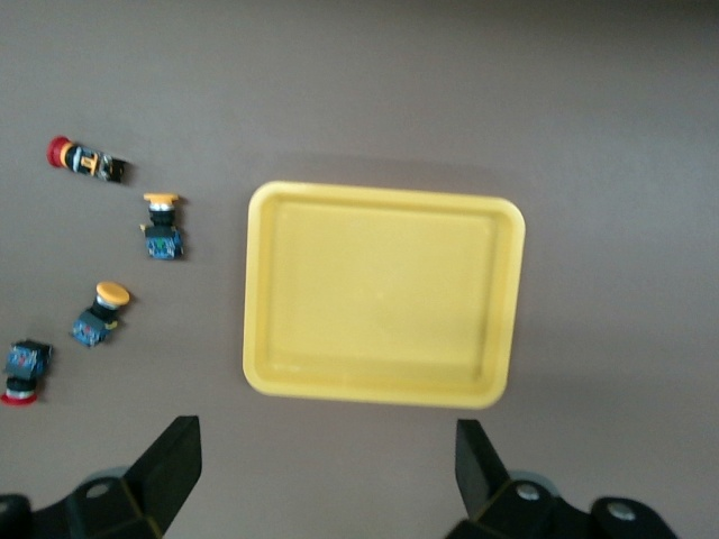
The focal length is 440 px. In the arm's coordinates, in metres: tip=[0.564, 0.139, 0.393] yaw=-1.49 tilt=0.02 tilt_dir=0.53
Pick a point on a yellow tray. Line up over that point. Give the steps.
Yellow tray: pixel (382, 203)
Spot straight below the gripper: (353, 288)
Gap right in the picture ≈ 0.037 m
Gap up in the picture ≈ 0.104 m
Picture right, in the arm's axes = (cos(yaw), sin(yaw)) = (cos(-1.49), sin(-1.49)) = (0.081, -0.997)
Picture up, in the arm's axes = (-sin(yaw), cos(yaw)) = (0.997, 0.081)
Move = gap right × picture right + gap up × picture up = 0.037 × (0.081, -0.997) + 0.104 × (0.997, 0.081) = (0.107, -0.028) m
Goal = tip + move = (0.564, 0.139) + (0.107, -0.028) = (0.671, 0.111) m
Length of the move = √(0.107² + (-0.028)²) = 0.111 m
Lined up already (within 0.02 m)? 0.111 ≥ 0.02, so no
